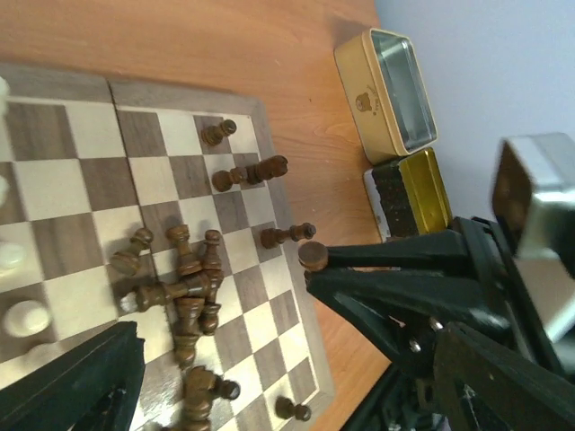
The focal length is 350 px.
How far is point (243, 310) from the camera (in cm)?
26.3
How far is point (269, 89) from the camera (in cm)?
37.4
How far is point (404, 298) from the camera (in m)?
0.163
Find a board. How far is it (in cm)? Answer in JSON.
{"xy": [104, 159], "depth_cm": 20.5}
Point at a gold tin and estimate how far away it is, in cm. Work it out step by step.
Pixel: (378, 67)
Opposite edges: (366, 30), (404, 155)
Size in the image = sqrt((404 - 366)^2 + (155 - 30)^2) = 131 px
Actual size ≈ 17.5 cm
Distance = focal length * actual size / size in the image = 350 * 17.5 / 131 = 46.8 cm
